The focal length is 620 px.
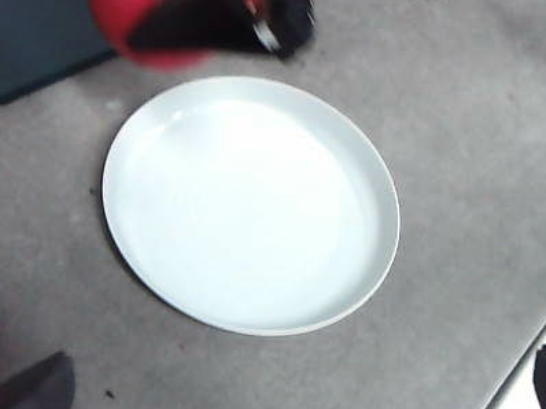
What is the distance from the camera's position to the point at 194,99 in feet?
1.40

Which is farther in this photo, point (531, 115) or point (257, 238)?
point (531, 115)

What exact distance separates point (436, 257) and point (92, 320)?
0.737 feet

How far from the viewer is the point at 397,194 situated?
1.444 feet

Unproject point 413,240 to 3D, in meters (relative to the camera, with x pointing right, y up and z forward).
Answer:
(0.096, -0.025, 0.422)

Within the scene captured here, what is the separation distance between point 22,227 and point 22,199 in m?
0.02

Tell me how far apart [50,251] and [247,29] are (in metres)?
0.17

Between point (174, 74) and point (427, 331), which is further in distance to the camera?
point (174, 74)

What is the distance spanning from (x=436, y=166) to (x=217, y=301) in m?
0.20

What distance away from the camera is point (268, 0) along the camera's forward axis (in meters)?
0.32

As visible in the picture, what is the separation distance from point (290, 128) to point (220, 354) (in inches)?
6.79

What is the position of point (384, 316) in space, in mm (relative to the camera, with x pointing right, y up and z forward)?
(70, -70, 386)

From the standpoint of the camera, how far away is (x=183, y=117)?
16.62 inches

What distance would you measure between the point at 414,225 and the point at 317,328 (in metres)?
0.12

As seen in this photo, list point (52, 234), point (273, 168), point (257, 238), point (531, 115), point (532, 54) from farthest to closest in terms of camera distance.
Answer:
point (532, 54), point (531, 115), point (273, 168), point (257, 238), point (52, 234)

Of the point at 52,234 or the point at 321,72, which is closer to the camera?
the point at 52,234

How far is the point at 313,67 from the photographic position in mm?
488

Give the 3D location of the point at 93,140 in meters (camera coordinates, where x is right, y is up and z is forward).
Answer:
(-0.113, 0.040, 0.405)

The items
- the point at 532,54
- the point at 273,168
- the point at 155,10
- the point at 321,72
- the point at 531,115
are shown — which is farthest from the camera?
the point at 532,54

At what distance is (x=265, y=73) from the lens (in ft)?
1.55

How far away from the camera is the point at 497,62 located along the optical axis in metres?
0.55

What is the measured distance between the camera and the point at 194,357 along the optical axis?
1.131 feet

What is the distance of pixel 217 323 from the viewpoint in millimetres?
346
